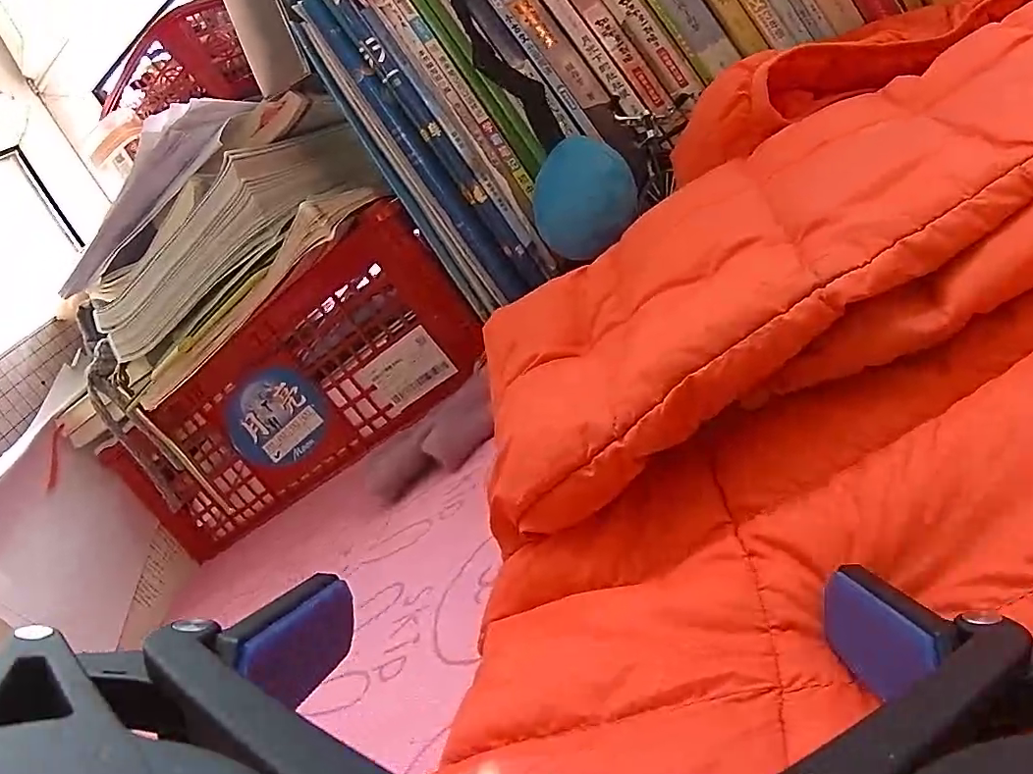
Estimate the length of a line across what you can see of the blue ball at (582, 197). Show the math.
True span ≈ 7.0 cm
Edges: (543, 236), (622, 158)
Apparent span = √((622 - 543)² + (236 - 158)²) = 111 px
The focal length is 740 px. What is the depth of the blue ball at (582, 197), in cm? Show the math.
Depth = focal length · true span / apparent span = 740 · 7.0 / 111 = 46.7 cm
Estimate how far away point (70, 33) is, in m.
0.59
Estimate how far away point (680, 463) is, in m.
0.20
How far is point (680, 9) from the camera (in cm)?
46.3
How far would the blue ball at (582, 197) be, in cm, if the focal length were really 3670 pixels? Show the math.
Depth = focal length · true span / apparent span = 3670 · 7.0 / 111 = 231.4 cm
